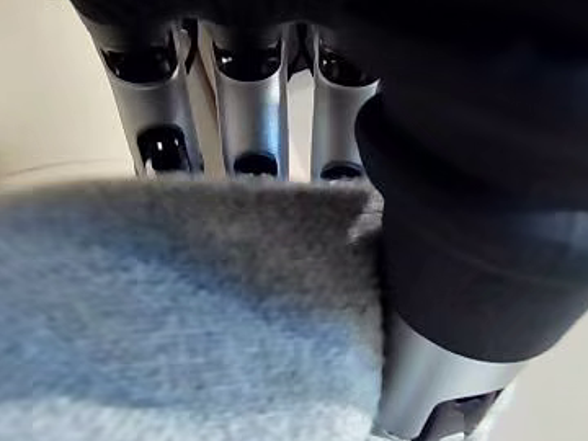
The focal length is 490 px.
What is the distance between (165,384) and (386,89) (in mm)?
52

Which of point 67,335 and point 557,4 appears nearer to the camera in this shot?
point 557,4

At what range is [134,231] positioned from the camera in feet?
0.271

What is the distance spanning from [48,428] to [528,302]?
0.222 feet

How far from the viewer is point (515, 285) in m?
0.066

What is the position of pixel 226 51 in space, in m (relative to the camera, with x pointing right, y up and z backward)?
(-0.017, 0.044, -0.136)

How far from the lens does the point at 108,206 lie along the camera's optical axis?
0.278 ft

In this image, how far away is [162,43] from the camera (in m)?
0.122

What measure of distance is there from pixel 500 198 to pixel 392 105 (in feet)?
0.059

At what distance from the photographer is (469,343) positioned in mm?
69

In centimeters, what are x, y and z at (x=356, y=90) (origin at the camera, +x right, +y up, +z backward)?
(1.8, 3.6, -13.9)

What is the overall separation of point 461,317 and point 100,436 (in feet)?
0.172

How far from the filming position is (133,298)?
7.7 centimetres

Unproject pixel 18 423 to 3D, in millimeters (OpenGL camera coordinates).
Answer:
(-34, -26, -66)

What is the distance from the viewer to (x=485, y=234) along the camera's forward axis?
59mm

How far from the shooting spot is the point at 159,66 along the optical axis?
130 millimetres

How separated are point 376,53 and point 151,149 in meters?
0.096

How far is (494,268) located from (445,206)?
12 millimetres

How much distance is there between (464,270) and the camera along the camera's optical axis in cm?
6.7

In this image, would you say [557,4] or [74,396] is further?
[74,396]
